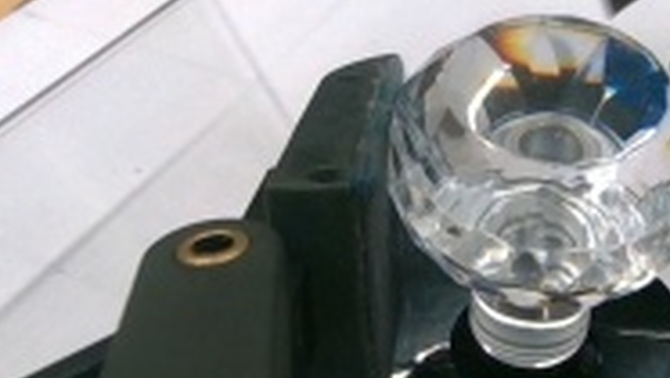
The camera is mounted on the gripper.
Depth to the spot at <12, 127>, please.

The spot at <12, 127> sits about 226 millimetres away.

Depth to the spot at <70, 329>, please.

The spot at <70, 329> sits about 290 millimetres away.

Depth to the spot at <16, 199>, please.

The spot at <16, 199> sits about 231 millimetres away.

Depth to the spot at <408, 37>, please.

The spot at <408, 37> sits about 386 millimetres away.

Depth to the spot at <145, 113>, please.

The spot at <145, 113> sits about 256 millimetres away.

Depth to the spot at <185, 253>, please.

The spot at <185, 253> sits about 81 millimetres away.

